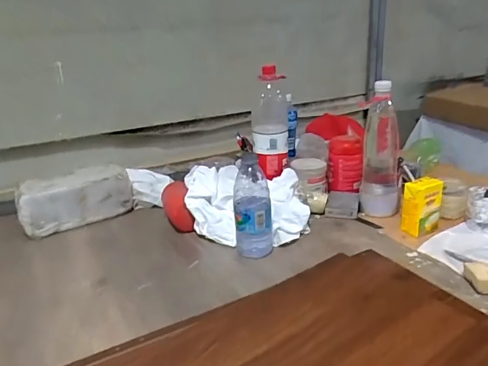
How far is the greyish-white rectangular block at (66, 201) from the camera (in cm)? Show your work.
Edges: (16, 212), (132, 187)
True size: about 26.3 cm
Size in the image = sqrt((132 - 16)^2 + (212 - 187)^2) = 119 px
Focal length: about 410 px
Depth = focal length * true size / size in the image = 410 * 26.3 / 119 = 90.6 cm
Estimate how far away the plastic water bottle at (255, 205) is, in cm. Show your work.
Edges: (248, 152), (255, 258)
True size: about 19.6 cm
Size in the image = sqrt((255 - 248)^2 + (258 - 152)^2) = 106 px
Depth = focal length * true size / size in the image = 410 * 19.6 / 106 = 75.8 cm
